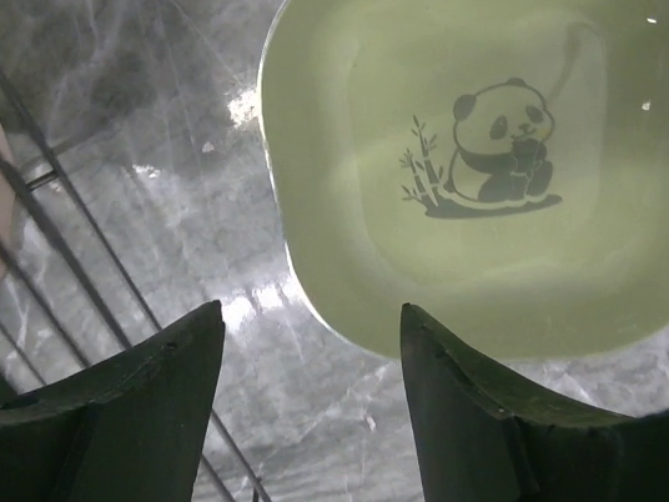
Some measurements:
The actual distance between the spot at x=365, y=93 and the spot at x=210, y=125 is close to 6 centimetres.
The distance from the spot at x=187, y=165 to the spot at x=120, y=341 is 10 centimetres.
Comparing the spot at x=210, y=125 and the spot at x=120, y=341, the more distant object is the spot at x=120, y=341.
